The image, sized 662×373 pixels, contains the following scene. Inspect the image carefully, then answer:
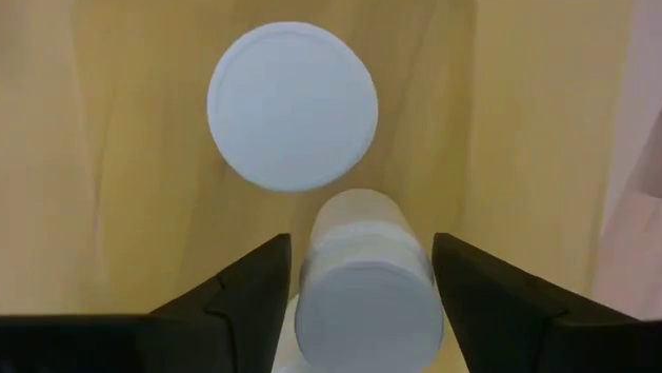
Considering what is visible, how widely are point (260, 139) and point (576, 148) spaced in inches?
5.27

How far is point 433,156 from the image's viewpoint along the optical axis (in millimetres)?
144

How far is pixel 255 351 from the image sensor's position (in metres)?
0.071

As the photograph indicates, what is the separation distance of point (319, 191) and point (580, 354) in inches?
4.33

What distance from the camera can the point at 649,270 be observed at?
146 mm

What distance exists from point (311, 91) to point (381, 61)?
7.8cm

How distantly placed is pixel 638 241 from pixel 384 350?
0.443 ft

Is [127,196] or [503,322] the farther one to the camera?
[127,196]

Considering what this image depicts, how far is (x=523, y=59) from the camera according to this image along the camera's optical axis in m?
0.134

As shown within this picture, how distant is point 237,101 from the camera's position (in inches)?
2.82

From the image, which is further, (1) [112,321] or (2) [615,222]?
(2) [615,222]

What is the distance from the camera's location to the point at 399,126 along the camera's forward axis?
142 millimetres

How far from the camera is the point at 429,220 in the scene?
14.9 centimetres

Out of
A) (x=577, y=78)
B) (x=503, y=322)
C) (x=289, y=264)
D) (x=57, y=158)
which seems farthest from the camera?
(x=57, y=158)

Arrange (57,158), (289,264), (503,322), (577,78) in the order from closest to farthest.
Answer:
1. (503,322)
2. (289,264)
3. (577,78)
4. (57,158)

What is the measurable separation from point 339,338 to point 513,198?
10.3 cm

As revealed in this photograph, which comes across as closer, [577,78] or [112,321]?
[112,321]

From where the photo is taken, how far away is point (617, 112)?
13.6 centimetres

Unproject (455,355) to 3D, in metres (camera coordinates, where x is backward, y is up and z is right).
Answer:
(-0.160, -0.080, 0.059)

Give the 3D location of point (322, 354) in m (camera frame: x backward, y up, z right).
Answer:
(-0.083, -0.041, -0.002)

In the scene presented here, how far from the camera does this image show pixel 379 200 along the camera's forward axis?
13.2 cm

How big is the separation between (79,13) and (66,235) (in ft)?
0.329

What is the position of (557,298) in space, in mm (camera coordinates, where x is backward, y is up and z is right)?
(-64, -21, 43)
